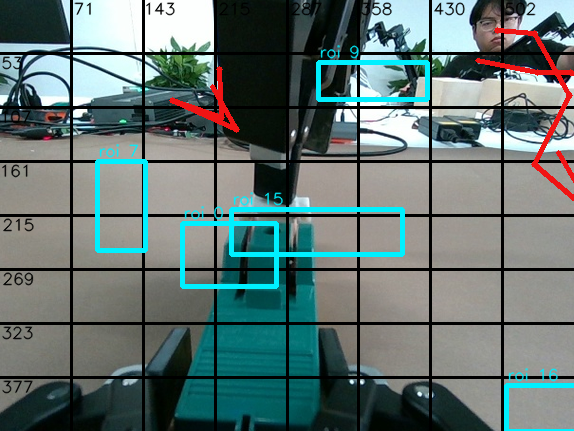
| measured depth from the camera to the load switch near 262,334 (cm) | 13 |
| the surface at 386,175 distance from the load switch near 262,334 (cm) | 34 |
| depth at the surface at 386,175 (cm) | 44 |
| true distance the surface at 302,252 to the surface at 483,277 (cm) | 14 |
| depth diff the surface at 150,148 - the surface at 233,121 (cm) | 38 |
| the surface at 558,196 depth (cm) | 38 |
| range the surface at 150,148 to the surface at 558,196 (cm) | 51 |
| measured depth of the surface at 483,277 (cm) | 23 |
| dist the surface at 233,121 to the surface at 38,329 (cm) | 14 |
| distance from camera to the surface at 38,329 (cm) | 18 |
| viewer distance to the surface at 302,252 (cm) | 16 |
